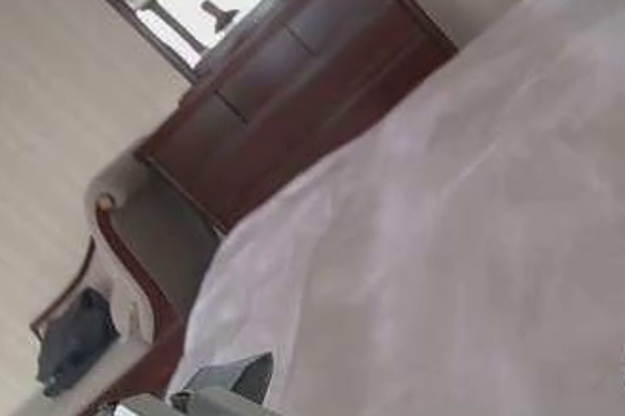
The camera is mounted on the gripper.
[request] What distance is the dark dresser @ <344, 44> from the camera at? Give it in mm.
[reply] around 2695 millimeters
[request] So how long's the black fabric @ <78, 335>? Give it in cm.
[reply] around 41.0 centimeters
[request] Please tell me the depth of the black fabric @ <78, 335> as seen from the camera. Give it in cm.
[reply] around 292.8 centimeters
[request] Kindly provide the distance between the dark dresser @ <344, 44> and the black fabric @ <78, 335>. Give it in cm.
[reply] around 155.4 centimeters
